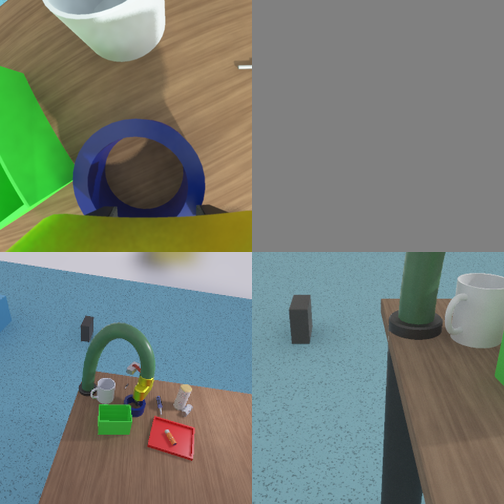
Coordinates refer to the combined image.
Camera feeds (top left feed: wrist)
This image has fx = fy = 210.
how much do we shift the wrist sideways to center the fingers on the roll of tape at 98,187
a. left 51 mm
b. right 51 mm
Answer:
a. left 51 mm
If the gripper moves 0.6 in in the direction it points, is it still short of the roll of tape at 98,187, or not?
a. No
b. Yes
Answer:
b. Yes
